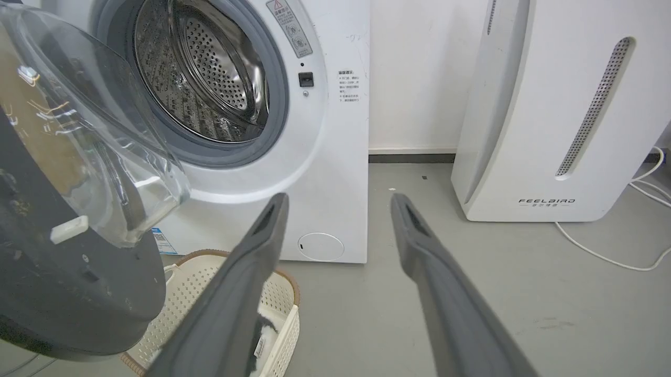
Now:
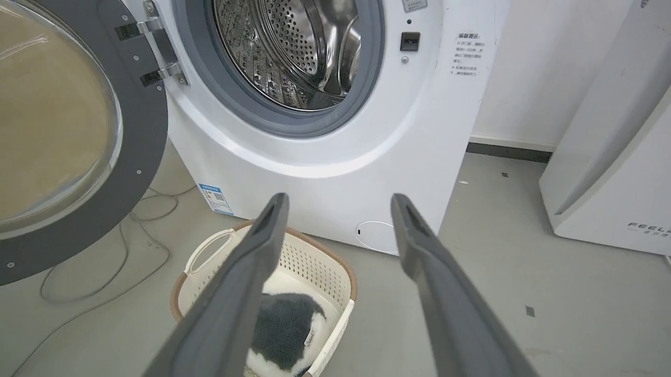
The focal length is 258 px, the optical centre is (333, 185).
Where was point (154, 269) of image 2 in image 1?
hidden
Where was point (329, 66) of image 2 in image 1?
[258, 101]
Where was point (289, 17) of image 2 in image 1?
[214, 60]
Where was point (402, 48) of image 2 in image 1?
[302, 85]
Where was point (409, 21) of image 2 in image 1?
[302, 64]
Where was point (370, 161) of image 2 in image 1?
[296, 179]
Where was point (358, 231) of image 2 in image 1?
[301, 246]
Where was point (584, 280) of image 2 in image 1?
[495, 253]
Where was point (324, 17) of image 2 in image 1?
[246, 60]
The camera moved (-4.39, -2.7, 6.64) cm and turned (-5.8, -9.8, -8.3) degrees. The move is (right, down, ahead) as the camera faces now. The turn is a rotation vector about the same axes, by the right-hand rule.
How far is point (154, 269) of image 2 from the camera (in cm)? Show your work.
Same point in image 1: hidden, so can't triangulate
Depth by eye ≈ 66.8 cm
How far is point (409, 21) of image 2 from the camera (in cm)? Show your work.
Same point in image 1: (302, 64)
Lens distortion: small
With the camera's turn undone = (302, 64) rotated by (5.8, 9.8, 8.3) degrees = (366, 30)
Shift in x = 366 - 409 = -43 px
Pixels from centre = 366 - 333 = 33 px
Depth = (focal length * move right - pixels from centre * move ahead) / shift = (258 * (-4.39) - 33 * 6.64) / (-43) = (-1132.62 - 219.12) / (-43) = -1351.74 / (-43) = 31.4 cm
